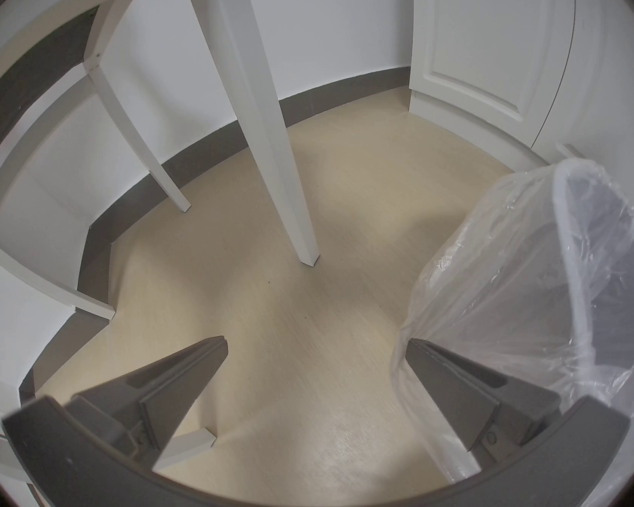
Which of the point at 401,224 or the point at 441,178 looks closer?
the point at 401,224

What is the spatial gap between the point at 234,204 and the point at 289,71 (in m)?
0.432

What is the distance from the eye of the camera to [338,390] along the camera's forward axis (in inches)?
9.08

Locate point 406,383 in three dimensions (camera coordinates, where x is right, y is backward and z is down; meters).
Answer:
(0.119, -0.222, 0.174)

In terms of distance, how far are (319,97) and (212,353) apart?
74.2 cm

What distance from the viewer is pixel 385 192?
1.250 ft

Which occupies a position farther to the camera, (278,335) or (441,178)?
(441,178)

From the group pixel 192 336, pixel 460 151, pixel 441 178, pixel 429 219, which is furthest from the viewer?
pixel 460 151

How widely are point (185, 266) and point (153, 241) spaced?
0.166 m

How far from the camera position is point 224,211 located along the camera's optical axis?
41.7 cm

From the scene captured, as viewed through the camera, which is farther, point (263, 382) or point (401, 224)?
point (401, 224)

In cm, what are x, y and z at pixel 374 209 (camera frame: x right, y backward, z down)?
(11.0, -36.4, -8.4)

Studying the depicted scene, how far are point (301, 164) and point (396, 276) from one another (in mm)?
347

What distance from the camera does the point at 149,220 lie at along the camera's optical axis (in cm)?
45.4

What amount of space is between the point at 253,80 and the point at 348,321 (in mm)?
288

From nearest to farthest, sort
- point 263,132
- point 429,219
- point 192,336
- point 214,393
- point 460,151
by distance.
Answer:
point 263,132, point 214,393, point 192,336, point 429,219, point 460,151

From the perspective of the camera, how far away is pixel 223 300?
0.314m

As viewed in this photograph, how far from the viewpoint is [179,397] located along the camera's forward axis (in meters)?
0.053

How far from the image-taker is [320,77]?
0.492 metres

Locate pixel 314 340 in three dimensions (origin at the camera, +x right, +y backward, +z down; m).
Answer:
(-0.004, -0.268, 0.124)

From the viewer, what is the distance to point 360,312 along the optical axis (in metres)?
0.278

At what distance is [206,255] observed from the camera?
14.35 inches

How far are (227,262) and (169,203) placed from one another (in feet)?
1.072
